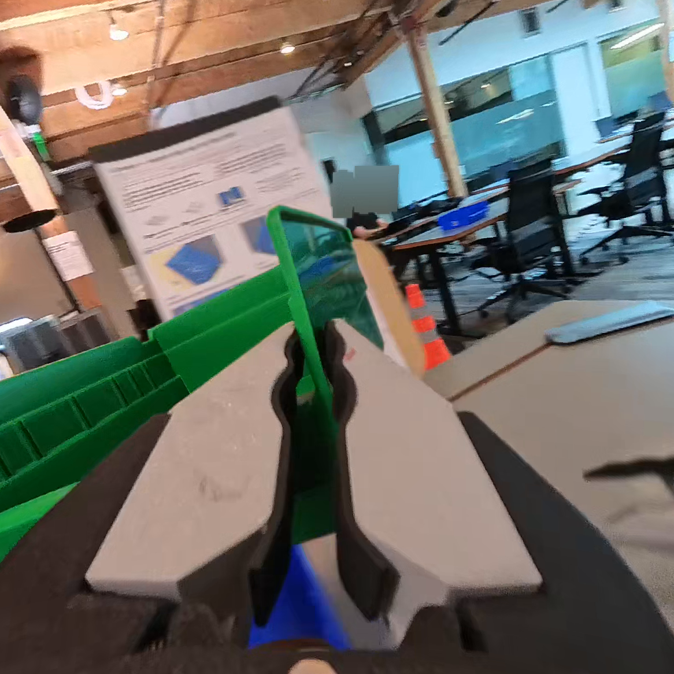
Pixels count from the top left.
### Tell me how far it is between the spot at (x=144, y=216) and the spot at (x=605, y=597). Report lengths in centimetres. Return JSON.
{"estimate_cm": 67.0}

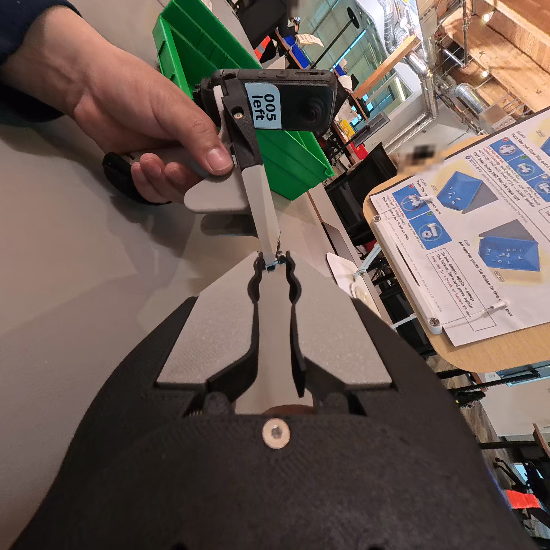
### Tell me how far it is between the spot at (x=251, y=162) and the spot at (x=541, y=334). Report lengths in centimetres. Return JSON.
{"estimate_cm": 40.5}

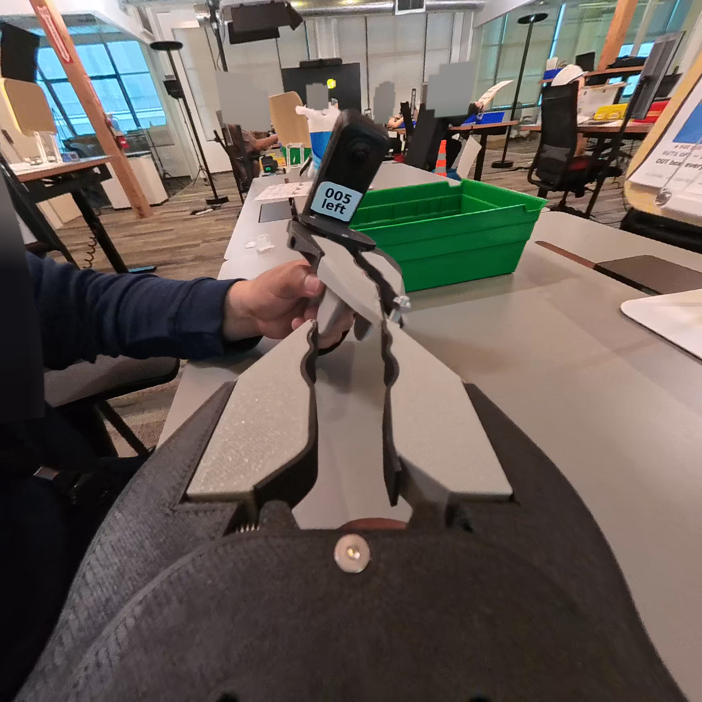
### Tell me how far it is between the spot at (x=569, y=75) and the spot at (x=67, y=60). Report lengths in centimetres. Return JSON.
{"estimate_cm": 518.8}

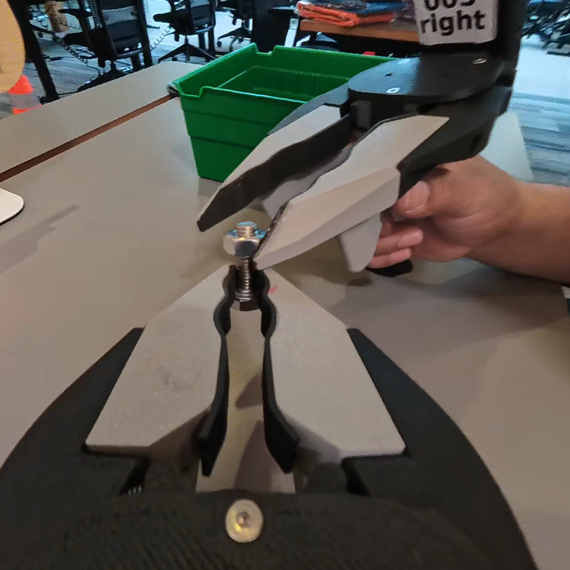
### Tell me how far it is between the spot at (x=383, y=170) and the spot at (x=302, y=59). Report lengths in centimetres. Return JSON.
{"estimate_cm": 41.5}

